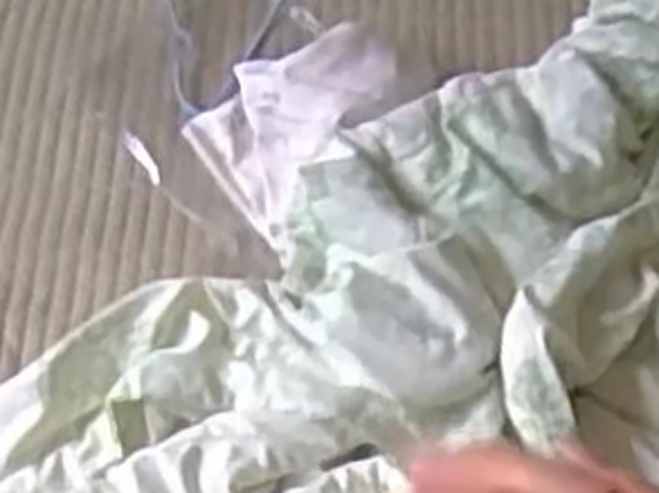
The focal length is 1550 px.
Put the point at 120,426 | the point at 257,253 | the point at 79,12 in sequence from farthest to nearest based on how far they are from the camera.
the point at 79,12 → the point at 257,253 → the point at 120,426

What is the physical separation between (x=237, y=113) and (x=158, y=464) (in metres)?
0.325

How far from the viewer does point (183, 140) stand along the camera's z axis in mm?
1248

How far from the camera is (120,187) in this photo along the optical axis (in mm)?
1235

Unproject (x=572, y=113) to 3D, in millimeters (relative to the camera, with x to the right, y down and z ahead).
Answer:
(185, -102, 1215)

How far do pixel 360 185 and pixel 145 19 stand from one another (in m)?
0.314

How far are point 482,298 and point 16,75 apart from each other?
0.461m

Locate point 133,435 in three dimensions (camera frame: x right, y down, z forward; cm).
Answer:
(-13.5, 13.1, 106.6)

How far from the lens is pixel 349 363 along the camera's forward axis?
1066 mm

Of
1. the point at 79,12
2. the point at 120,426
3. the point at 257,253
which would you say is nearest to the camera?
the point at 120,426

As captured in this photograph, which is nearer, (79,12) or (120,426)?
(120,426)

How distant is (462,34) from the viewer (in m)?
1.363

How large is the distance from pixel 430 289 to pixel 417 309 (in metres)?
0.019

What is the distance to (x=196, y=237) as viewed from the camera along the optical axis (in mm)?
1209

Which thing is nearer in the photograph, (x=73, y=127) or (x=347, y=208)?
(x=347, y=208)

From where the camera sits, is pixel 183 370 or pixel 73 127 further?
pixel 73 127

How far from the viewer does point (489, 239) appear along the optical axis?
1161 mm

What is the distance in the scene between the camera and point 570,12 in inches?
54.24

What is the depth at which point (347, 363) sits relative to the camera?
1.067 meters

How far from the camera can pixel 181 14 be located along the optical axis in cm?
134.0

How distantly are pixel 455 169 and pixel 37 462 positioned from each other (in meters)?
0.380

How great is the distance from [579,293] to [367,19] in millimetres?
360

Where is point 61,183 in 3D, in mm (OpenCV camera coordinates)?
(-216, -51, 1238)
